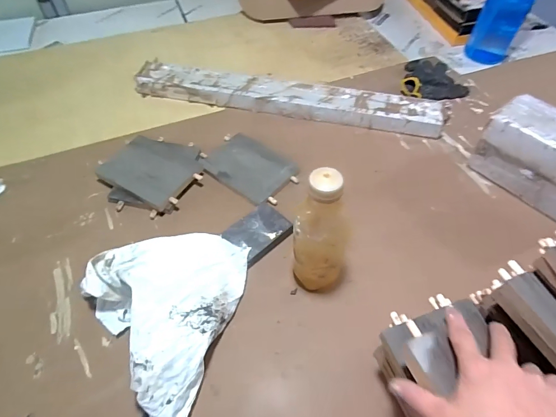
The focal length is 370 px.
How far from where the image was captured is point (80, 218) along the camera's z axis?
0.624m

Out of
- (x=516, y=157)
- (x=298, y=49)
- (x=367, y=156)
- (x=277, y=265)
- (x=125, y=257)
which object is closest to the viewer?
(x=125, y=257)

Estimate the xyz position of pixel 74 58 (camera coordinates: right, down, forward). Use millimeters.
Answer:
(-471, -346, 845)

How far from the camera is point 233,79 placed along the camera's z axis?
80.4 centimetres

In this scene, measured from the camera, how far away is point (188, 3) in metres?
1.137

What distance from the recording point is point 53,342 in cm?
49.7

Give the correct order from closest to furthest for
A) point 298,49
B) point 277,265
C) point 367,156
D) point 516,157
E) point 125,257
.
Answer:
point 125,257, point 277,265, point 516,157, point 367,156, point 298,49

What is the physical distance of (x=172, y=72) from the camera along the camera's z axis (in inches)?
32.65

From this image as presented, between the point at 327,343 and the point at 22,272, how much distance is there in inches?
18.55

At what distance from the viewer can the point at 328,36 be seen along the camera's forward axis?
100.8 centimetres

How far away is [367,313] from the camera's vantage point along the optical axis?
535 millimetres

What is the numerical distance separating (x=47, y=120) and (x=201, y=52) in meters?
0.391

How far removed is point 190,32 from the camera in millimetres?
1000

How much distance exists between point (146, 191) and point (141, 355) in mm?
294

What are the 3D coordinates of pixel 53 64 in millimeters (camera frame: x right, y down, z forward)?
(-511, -329, 832)

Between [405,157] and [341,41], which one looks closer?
[405,157]

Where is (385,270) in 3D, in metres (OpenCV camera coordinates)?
(0.172, 0.100, 0.584)

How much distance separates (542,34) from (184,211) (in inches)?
46.18

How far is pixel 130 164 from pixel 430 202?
21.31 inches

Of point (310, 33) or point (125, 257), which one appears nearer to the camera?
point (125, 257)

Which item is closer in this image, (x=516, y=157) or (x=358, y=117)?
(x=516, y=157)

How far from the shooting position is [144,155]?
2.168 feet

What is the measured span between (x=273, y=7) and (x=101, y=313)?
90.3 centimetres
